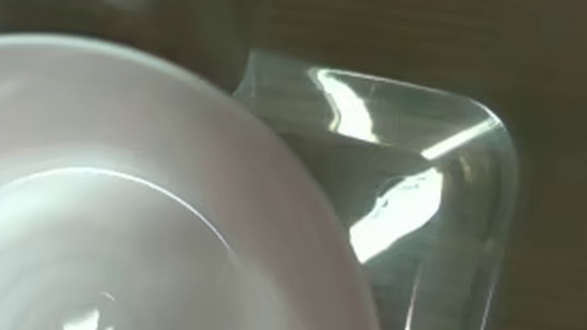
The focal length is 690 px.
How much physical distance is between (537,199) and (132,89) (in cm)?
10.5

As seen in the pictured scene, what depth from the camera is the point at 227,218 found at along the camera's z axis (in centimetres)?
14.0

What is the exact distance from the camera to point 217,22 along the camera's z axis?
7.02 inches

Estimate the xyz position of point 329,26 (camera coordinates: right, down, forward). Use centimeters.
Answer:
(0.9, -3.5, 18.0)

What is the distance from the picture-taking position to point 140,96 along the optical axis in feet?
0.413

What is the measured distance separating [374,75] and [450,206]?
1.50 inches

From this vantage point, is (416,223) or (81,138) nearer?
(81,138)

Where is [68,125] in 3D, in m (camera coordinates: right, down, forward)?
(-0.045, -0.008, 0.135)

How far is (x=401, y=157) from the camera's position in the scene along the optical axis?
0.578 ft

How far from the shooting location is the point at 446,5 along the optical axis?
0.181 m

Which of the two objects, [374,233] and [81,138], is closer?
[81,138]

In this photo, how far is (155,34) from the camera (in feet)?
0.581

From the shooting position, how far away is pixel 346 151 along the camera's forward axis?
0.176 m

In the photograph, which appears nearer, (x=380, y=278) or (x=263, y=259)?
(x=263, y=259)

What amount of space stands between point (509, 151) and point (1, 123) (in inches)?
4.71

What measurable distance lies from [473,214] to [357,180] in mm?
30

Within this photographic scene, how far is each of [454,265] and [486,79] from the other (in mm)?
47

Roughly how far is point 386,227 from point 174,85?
75 mm

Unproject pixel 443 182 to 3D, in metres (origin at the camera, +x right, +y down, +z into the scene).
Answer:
(0.037, 0.005, 0.175)

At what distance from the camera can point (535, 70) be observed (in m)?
0.180

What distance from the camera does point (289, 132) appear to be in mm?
176
